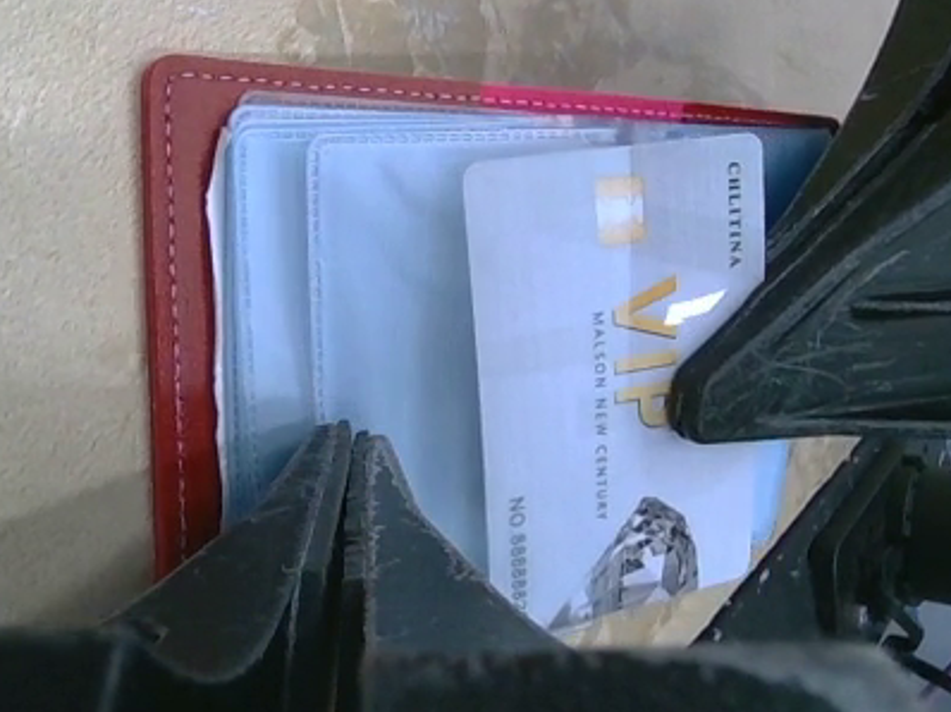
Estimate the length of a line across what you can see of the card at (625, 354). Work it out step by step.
Actual span ≈ 7.8 cm
Opposite edges: (611, 150), (642, 603)
Span in the image = √((642 − 611)² + (603 − 150)²) = 454 px
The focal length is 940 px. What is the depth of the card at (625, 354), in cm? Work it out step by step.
Depth = focal length × actual span ÷ span in the image = 940 × 7.8 ÷ 454 = 16.1 cm
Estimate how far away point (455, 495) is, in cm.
16.3
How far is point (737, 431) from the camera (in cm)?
15.7
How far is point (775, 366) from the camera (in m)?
0.156
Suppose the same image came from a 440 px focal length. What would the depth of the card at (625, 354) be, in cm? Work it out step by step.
Depth = focal length × actual span ÷ span in the image = 440 × 7.8 ÷ 454 = 7.6 cm
